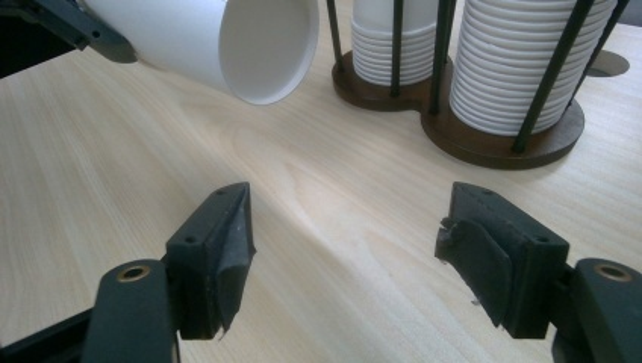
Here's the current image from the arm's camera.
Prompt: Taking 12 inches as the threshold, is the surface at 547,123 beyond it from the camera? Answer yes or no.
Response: no

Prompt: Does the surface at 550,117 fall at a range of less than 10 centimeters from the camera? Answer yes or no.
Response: no

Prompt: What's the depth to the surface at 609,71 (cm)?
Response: 27.1 centimeters

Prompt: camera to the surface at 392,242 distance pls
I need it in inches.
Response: 7.4 inches

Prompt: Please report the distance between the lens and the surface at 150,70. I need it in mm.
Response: 386 millimeters

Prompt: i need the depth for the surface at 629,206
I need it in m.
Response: 0.182 meters

